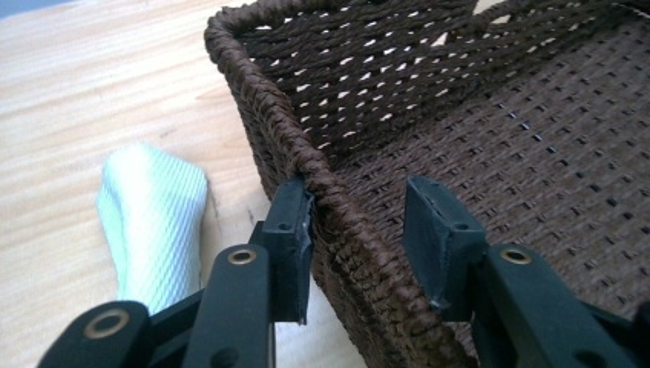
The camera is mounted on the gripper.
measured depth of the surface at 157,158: 18.9 centimetres
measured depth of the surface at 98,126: 25.4 centimetres
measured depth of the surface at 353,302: 11.2 centimetres
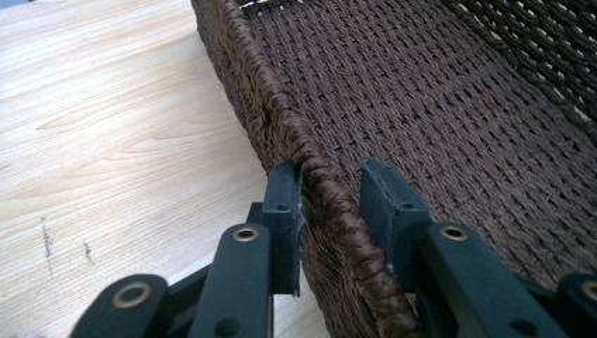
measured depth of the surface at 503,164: 21.4 centimetres
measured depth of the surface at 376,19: 29.2 centimetres
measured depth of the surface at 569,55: 23.2 centimetres
